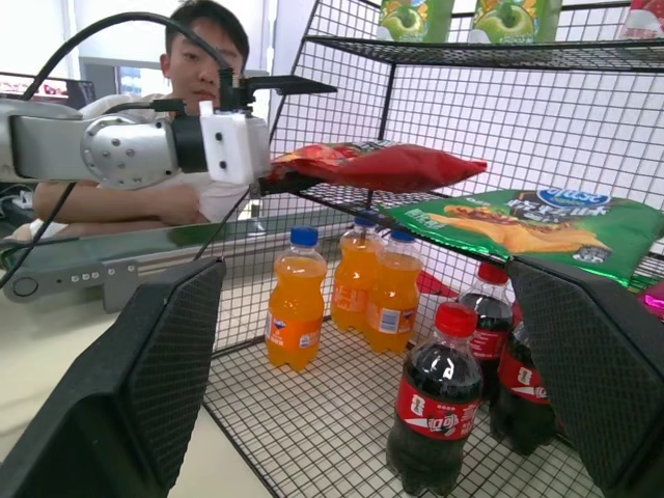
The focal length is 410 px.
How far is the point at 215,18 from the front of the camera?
2.505 feet

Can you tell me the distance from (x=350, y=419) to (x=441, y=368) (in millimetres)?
139

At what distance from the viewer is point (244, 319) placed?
54.8 cm

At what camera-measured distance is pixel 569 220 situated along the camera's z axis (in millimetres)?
285

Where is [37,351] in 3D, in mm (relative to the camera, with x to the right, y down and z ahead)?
(-311, 111, 436)

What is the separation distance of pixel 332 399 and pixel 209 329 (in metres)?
0.359

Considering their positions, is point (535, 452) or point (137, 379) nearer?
point (137, 379)

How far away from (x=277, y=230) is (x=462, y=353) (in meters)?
0.446

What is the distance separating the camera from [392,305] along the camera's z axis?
470 millimetres

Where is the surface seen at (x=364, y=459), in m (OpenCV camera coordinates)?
(0.032, 0.182, 0.352)

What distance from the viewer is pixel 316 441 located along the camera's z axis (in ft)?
1.192

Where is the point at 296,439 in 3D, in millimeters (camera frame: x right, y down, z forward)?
(-28, 170, 363)

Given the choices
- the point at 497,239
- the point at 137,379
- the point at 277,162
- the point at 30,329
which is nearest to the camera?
the point at 137,379

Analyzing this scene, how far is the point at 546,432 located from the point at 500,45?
32.1cm

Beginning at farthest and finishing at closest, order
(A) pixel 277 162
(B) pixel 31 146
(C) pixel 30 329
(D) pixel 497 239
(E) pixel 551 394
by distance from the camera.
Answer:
1. (C) pixel 30 329
2. (A) pixel 277 162
3. (B) pixel 31 146
4. (D) pixel 497 239
5. (E) pixel 551 394

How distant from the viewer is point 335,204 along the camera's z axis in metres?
0.350

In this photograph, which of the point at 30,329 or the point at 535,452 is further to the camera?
the point at 30,329

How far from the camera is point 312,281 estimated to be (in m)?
0.417

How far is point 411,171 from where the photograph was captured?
0.371m

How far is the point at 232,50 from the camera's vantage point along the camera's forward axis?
79.3cm

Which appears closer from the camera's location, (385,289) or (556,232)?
(556,232)

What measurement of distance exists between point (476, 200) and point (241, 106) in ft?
0.662

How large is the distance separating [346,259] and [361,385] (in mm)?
154
